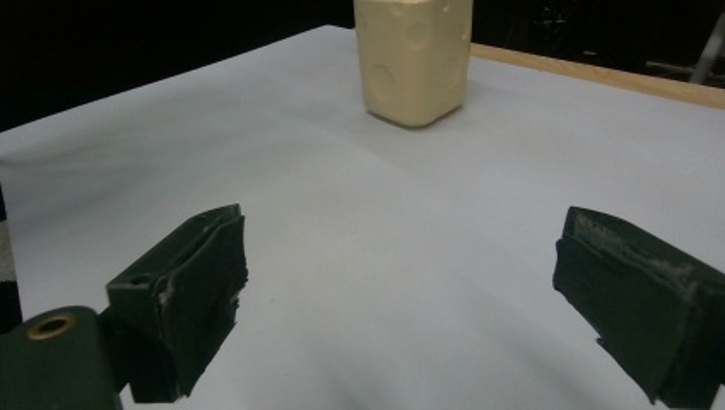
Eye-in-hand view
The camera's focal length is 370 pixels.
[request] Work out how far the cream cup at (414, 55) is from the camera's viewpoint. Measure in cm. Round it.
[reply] 29
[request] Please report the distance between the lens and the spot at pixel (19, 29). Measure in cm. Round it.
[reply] 57
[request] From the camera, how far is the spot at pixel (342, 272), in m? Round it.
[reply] 0.22
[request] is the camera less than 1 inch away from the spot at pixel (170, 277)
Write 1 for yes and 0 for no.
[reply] 0
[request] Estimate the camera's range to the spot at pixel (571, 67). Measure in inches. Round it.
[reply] 18
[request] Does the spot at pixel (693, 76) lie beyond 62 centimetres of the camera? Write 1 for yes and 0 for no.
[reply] 1
